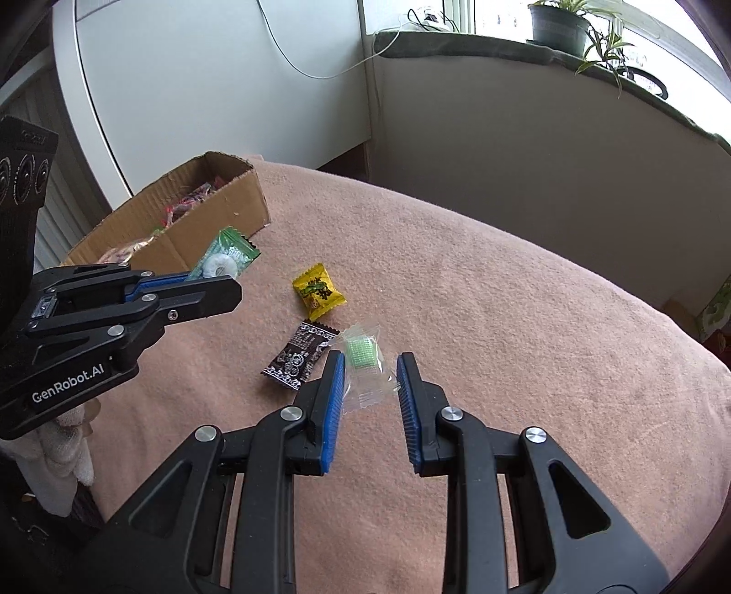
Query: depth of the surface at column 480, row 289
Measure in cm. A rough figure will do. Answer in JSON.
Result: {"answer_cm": 20}
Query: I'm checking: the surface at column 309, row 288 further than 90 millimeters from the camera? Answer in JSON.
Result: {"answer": true}
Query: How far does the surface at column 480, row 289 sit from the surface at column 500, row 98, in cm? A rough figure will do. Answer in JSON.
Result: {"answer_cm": 52}
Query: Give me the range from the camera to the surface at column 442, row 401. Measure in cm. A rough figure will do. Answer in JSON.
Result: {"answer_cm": 9}
